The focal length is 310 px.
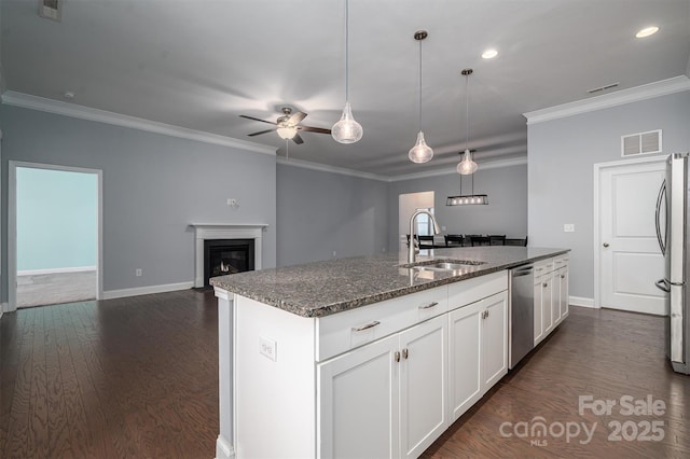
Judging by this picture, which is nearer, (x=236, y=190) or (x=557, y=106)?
(x=557, y=106)

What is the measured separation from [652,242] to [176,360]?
5422mm

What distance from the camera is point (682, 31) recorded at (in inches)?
107

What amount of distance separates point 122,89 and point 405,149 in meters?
4.97

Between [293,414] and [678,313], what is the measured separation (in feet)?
9.86

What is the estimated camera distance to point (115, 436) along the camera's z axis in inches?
65.9

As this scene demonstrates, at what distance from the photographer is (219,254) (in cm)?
586

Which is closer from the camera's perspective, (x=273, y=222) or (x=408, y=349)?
(x=408, y=349)

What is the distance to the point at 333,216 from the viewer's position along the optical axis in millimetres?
8633

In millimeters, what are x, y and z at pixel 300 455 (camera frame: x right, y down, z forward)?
(-154, 775, 1075)

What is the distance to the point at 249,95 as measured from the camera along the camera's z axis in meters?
3.95

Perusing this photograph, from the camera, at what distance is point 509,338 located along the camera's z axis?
223cm

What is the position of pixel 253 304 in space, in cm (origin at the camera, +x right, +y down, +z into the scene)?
(-38, 31, 131)

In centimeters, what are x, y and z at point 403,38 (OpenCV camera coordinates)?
(52, -169, 276)

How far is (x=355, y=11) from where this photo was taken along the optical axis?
2424mm

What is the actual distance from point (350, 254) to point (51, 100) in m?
6.75

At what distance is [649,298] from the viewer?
389cm

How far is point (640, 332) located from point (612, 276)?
1101 millimetres

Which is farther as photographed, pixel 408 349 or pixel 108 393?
pixel 108 393

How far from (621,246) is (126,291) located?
7051mm

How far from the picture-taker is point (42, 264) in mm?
7473

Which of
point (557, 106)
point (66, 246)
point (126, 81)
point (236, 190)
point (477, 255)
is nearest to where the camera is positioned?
point (477, 255)

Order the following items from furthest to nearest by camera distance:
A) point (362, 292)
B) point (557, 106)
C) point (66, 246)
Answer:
1. point (66, 246)
2. point (557, 106)
3. point (362, 292)
